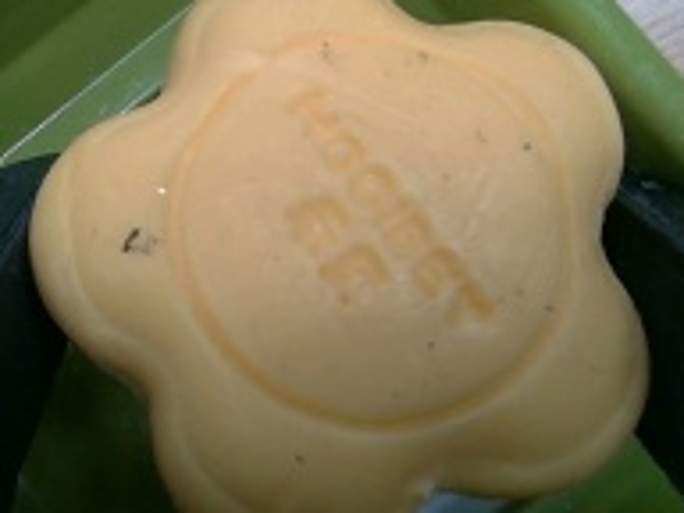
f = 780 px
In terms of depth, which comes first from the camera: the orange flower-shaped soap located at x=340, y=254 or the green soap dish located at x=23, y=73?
That's the orange flower-shaped soap.

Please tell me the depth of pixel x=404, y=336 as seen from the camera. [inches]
That's 2.7 inches.

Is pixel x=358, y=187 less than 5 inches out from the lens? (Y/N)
Y.

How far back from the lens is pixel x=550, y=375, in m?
It's 0.073 metres away.

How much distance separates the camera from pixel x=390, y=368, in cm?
It's roughly 6.8 centimetres from the lens.

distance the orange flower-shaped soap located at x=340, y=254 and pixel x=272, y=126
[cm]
Looks like 1.3 centimetres.

